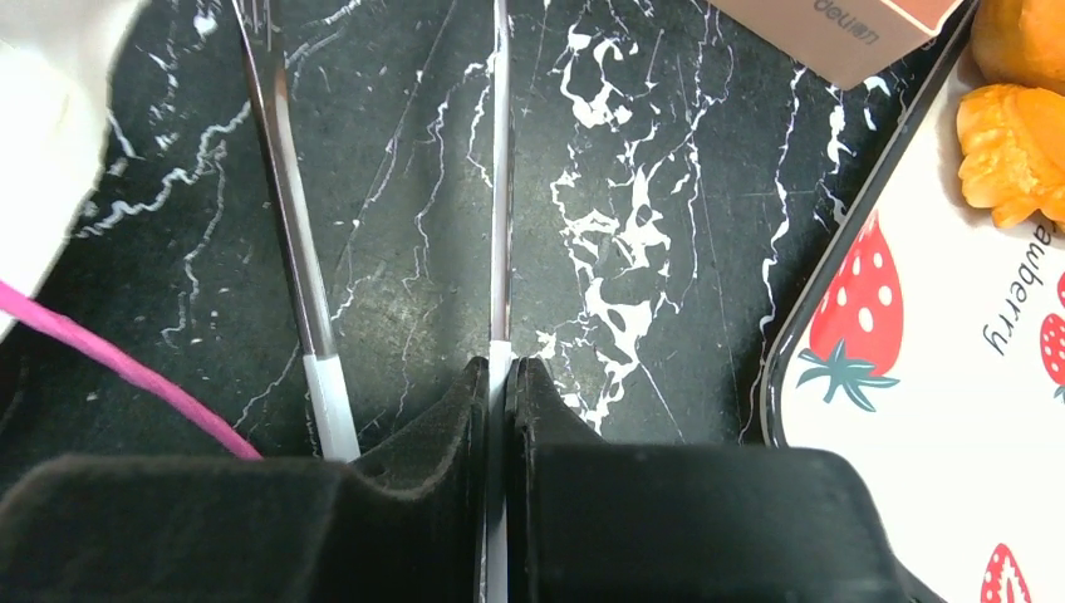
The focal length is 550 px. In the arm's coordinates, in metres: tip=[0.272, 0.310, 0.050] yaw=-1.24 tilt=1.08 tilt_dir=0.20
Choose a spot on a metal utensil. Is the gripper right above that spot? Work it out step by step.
Metal utensil: pixel (298, 264)
Where the gripper would land: (482, 377)
Error right in the image ~ -0.059 m
Error up in the image ~ 0.035 m
Image right, in the arm's axes = (cos(yaw), sin(yaw)) = (cos(-1.24), sin(-1.24)) = (0.325, -0.946)
Image up, in the arm's axes = (-sin(yaw), cos(yaw)) = (0.946, 0.325)
Move = error right * image right + error up * image up = -0.059 * (0.325, -0.946) + 0.035 * (0.946, 0.325) = (0.014, 0.067) m
Target = tip + move = (0.272, 0.310) + (0.014, 0.067) = (0.286, 0.377) m
Distance to move = sqrt(0.014**2 + 0.067**2) = 0.068 m
Lined up (within 0.02 m)? 0.068 >= 0.02, so no
